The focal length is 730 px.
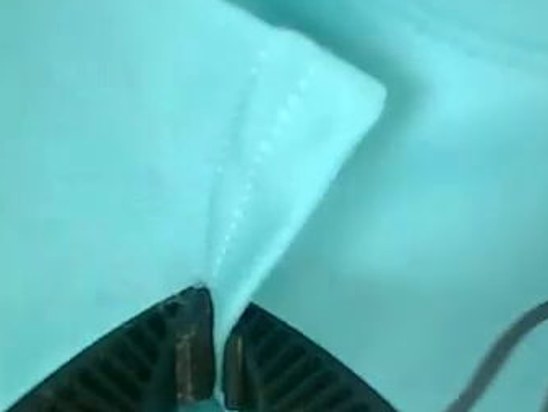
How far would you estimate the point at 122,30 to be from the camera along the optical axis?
125 millimetres

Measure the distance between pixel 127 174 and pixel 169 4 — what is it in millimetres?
32

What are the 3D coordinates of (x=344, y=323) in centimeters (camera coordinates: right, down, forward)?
(1.4, 2.4, 14.9)

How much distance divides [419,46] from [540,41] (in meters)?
0.021

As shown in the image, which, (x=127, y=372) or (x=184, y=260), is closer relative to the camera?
(x=127, y=372)

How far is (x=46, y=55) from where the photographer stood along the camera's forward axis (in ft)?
0.414

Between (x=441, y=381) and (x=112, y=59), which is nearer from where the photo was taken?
(x=112, y=59)

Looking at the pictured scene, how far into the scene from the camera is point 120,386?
106 millimetres

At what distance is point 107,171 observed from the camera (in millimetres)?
135

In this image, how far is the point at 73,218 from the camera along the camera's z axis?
139 mm

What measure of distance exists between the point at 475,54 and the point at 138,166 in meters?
0.064

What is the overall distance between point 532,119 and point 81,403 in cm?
9.1

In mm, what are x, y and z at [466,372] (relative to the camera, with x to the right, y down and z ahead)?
(40, 35, 155)

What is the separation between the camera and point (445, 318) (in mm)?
150

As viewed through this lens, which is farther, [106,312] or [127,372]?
[106,312]

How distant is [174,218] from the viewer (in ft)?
0.454

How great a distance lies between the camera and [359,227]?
141 mm

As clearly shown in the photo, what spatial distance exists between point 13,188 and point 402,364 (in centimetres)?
8.5

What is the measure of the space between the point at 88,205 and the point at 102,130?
0.015m

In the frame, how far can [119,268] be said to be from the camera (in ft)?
0.469

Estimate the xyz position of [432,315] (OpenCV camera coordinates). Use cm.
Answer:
(3.2, 2.2, 14.9)
